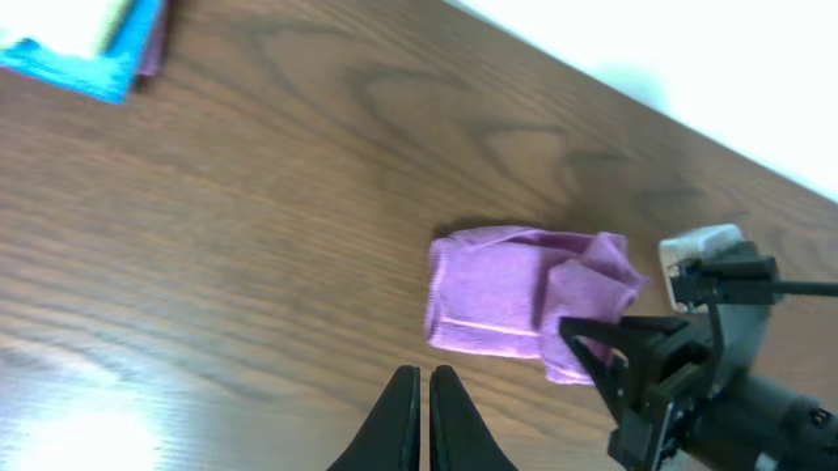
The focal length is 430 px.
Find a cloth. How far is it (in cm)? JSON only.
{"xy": [519, 276], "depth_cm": 35.5}
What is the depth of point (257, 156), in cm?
30.9
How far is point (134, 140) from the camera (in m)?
0.281
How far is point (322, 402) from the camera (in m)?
0.318
